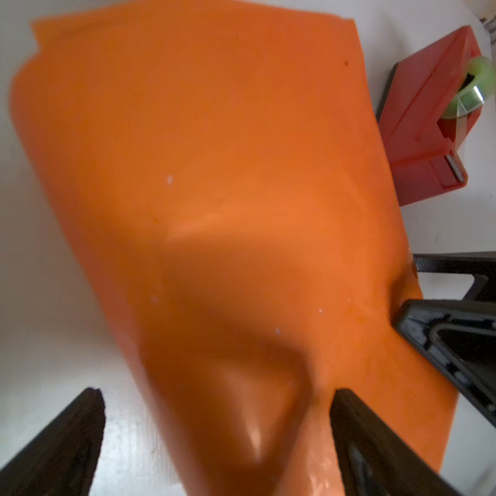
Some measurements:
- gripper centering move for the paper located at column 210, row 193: Left 0.2 cm, then up 6.4 cm
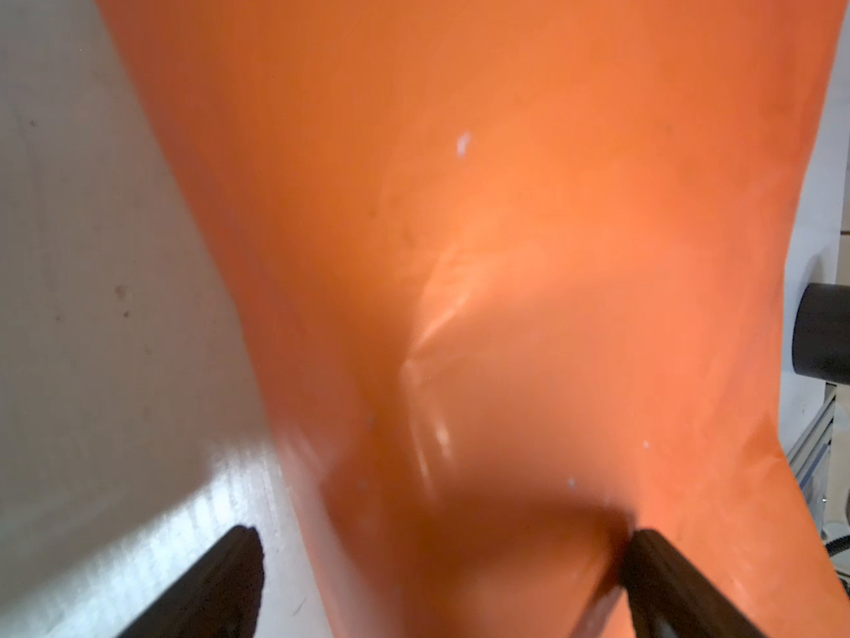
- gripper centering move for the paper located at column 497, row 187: Right 0.7 cm, then up 7.6 cm
